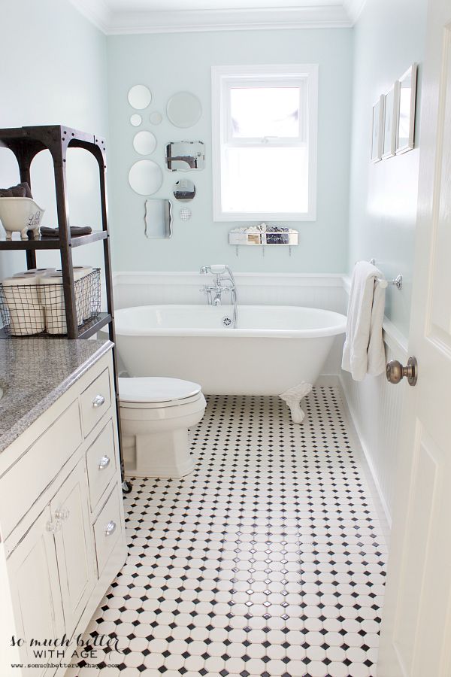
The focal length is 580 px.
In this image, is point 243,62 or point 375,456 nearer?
point 375,456

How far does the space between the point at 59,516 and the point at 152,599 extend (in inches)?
30.2

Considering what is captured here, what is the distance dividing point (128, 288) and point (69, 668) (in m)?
3.06

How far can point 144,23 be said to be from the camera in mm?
4035

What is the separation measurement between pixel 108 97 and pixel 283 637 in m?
3.69

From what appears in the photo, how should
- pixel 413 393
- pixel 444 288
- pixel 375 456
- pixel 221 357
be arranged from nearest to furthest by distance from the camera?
pixel 444 288, pixel 413 393, pixel 375 456, pixel 221 357

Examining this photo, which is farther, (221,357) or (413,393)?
(221,357)

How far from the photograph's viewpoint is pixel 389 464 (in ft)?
8.41

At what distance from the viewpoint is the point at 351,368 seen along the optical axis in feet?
9.29

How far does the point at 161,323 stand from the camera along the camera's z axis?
4.36 meters

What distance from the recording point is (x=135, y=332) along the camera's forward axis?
11.8 ft

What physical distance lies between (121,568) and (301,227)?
283cm

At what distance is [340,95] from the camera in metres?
4.08

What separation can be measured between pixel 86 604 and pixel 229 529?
2.90ft

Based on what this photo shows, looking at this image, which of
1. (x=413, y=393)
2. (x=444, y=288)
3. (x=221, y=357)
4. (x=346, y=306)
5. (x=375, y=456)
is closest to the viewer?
(x=444, y=288)

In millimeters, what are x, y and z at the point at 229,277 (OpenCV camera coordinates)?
(31, -460, 4367)

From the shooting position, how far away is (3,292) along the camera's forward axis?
7.20ft

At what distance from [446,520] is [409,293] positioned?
4.17ft

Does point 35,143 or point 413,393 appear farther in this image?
point 35,143

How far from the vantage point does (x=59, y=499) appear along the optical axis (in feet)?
5.32

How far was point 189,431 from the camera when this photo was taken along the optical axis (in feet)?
12.2

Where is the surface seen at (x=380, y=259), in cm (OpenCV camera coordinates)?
(78, -40, 293)

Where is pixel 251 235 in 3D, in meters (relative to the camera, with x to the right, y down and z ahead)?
(0.19, -0.76, 4.32)
